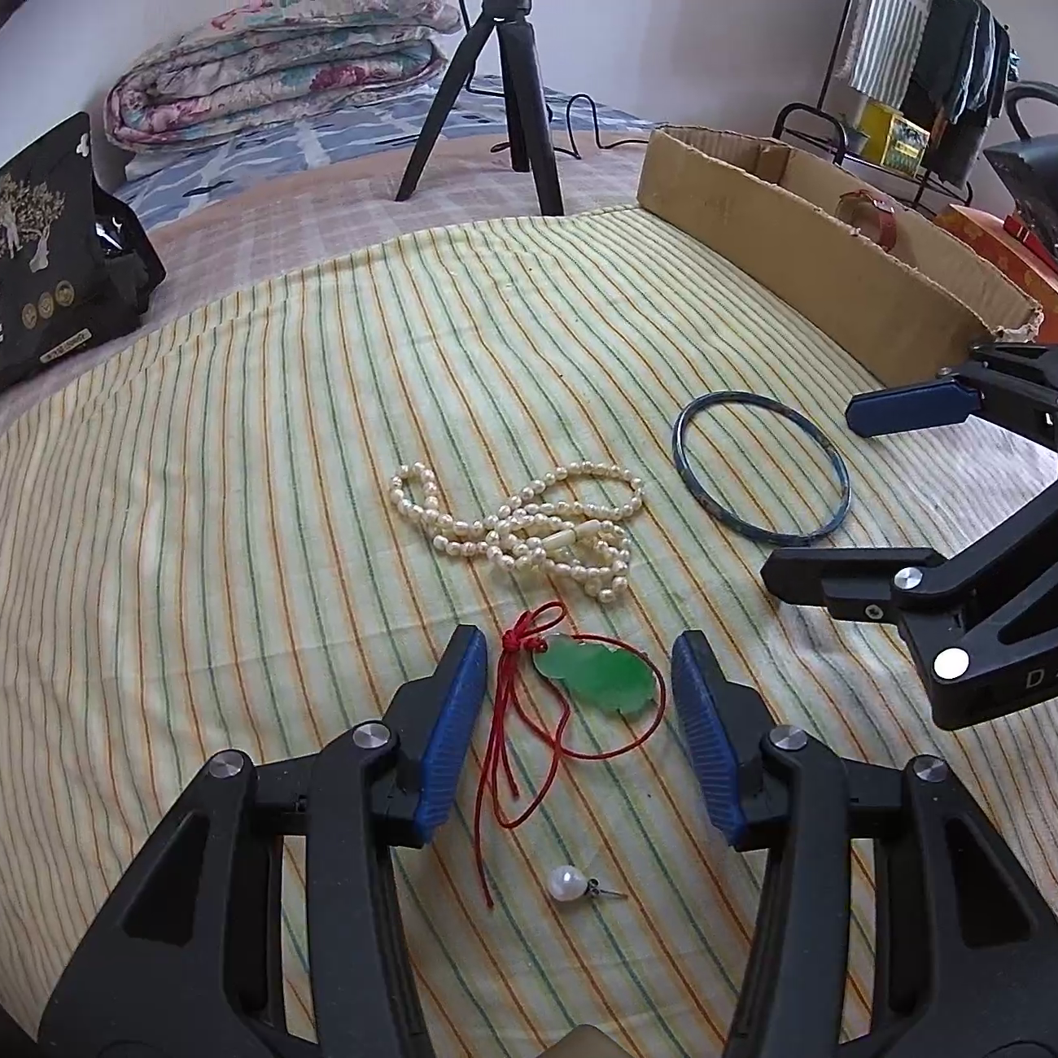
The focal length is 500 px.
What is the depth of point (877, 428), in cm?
17.7
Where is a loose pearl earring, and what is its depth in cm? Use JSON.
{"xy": [567, 882], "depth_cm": 8.8}
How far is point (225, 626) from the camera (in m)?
0.115
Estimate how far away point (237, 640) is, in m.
0.113
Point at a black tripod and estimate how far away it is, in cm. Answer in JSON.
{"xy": [533, 109], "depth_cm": 24.3}
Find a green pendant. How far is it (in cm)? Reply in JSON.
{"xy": [592, 668], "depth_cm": 12.1}
